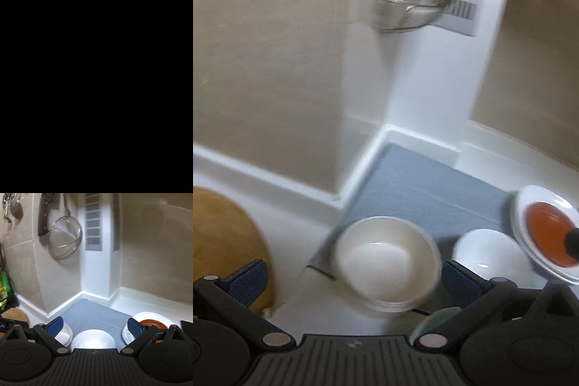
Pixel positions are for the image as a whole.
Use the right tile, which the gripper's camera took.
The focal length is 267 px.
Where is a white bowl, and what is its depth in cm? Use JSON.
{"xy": [489, 257], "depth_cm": 31.7}
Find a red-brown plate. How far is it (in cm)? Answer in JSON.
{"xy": [547, 235], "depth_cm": 38.3}
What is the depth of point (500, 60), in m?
0.447
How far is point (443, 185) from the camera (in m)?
0.451
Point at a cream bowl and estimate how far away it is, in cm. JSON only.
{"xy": [387, 263], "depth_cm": 33.1}
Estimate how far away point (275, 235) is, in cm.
35.4
